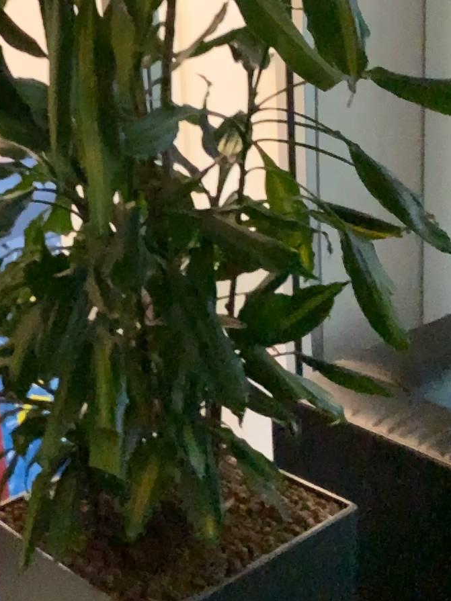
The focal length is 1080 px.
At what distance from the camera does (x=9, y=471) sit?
4.71ft

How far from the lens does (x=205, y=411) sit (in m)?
1.34

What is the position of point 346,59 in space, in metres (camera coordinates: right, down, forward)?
(0.11, -0.22, 1.00)

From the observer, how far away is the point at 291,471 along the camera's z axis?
6.43 feet

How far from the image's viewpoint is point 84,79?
41.2 inches

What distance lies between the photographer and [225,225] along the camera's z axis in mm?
1280

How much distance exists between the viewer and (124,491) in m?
1.35

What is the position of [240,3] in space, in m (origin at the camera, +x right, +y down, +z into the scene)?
(0.02, -0.31, 1.13)

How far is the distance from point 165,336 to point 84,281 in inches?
4.2

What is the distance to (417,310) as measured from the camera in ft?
8.81

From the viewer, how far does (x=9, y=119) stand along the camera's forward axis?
1.26 m

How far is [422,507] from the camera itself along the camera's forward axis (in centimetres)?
194

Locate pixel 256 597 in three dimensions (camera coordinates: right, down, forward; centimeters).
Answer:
(4, 39, 144)
